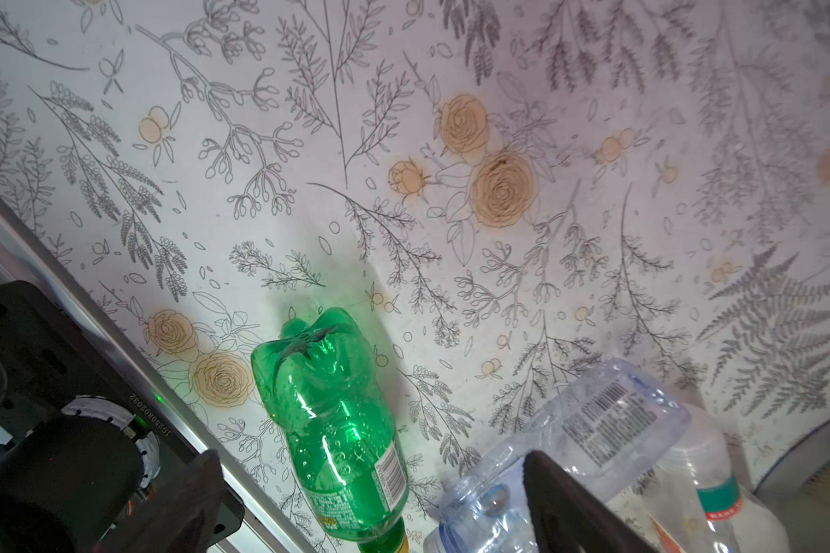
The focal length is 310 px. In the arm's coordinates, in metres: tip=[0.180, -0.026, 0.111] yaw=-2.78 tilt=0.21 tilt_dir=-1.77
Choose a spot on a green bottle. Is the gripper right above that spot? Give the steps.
Green bottle: at (315, 367)
Where the gripper would land: (359, 329)
Offset right in the picture ≈ -0.023 m
Offset up in the picture ≈ 0.002 m
Picture right, in the arm's axes = (cos(yaw), sin(yaw)) = (cos(-2.78), sin(-2.78)) = (-0.935, -0.354)
Picture up, in the arm's axes = (-sin(yaw), cos(yaw)) = (0.354, -0.935)
Move = offset right × picture right + offset up × picture up = -0.023 × (-0.935, -0.354) + 0.002 × (0.354, -0.935) = (0.022, 0.006) m
Goal = tip + move = (0.180, -0.026) + (0.022, 0.006) = (0.202, -0.020) m
Length of the move = √(0.022² + 0.006²) = 0.023 m
Lined up (within 0.02 m)? 0.023 ≥ 0.02, so no
